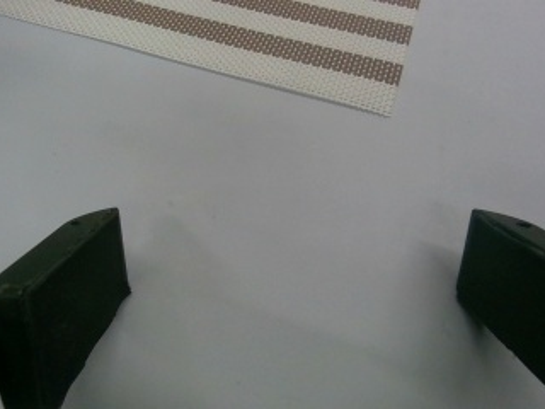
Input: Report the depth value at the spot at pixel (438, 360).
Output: 91 millimetres.
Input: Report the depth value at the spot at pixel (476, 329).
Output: 90 millimetres.
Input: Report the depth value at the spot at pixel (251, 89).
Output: 134 millimetres.
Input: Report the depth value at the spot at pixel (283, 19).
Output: 147 millimetres.
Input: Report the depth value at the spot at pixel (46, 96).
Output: 132 millimetres.
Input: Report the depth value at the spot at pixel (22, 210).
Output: 99 millimetres.
